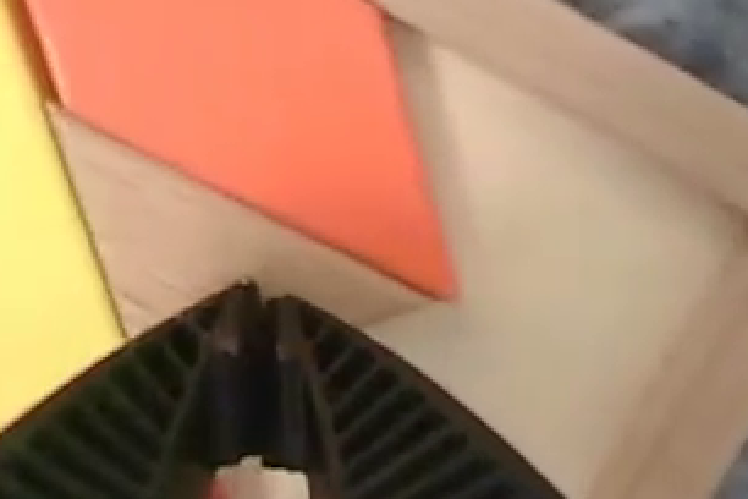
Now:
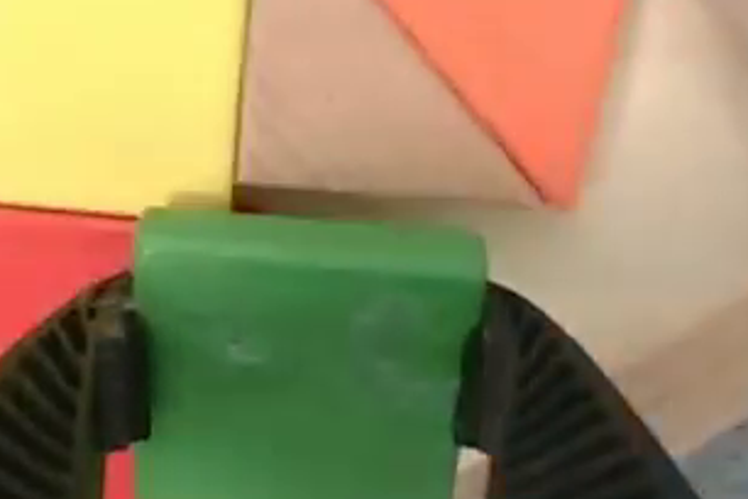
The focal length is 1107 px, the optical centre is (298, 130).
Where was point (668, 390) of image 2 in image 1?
[625, 436]
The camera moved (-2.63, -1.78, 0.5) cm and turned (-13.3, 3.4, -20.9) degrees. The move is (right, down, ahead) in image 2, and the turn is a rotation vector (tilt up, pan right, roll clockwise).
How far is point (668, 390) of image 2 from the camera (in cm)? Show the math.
Same point in image 1: (625, 436)
Lens distortion: small
Corrected for the turn = (625, 436) rotated by (13.3, -3.4, 20.9) degrees = (465, 253)
Disparity in x = 465 - 668 = -203 px
Pixels from centre = 465 - 298 = 167 px
Depth = (focal length · move right - pixels from centre · move ahead) / disparity = (1107 · (-2.63) - 167 · 0.5) / (-203) = (-2911.41 - 83.5) / (-203) = -2994.91 / (-203) = 14.8 cm
